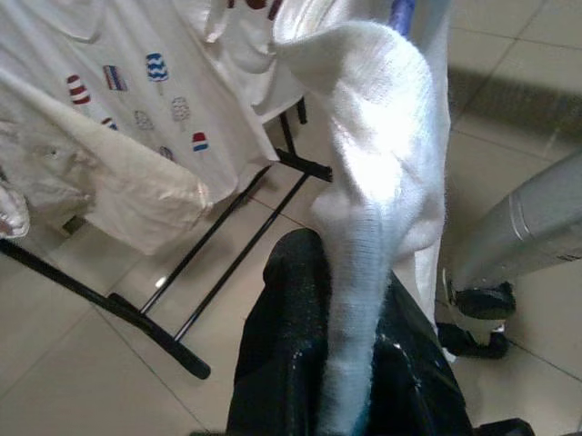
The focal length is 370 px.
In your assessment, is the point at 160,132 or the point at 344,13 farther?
the point at 160,132

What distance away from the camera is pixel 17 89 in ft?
1.258

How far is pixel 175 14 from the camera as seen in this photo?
0.567m

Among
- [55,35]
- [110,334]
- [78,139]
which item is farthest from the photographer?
[110,334]

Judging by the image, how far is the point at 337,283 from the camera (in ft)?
0.198

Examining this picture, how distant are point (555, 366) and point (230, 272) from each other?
2.534ft

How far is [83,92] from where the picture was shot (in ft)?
2.073

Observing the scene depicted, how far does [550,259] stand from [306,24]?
0.443m

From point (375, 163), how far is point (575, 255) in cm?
44.5

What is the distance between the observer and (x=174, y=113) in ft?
2.255

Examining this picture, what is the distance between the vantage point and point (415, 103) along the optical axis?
62 mm

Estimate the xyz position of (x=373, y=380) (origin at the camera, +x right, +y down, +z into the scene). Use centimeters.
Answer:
(1.4, 2.6, 6.0)

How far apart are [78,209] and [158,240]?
144 millimetres

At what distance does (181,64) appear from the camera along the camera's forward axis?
0.626 meters

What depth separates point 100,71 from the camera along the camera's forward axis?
61.4cm

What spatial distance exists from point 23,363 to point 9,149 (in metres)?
0.752

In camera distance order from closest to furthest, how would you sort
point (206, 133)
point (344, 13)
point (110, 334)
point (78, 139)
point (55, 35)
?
point (344, 13), point (78, 139), point (55, 35), point (206, 133), point (110, 334)

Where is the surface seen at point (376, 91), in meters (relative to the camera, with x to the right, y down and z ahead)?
(0.015, -0.023, 0.063)

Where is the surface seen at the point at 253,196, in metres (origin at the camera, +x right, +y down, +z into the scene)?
(-0.120, -0.079, 1.145)

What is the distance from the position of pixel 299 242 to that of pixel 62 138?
46.7 cm

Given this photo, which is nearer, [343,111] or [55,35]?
[343,111]

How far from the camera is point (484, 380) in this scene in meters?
0.771
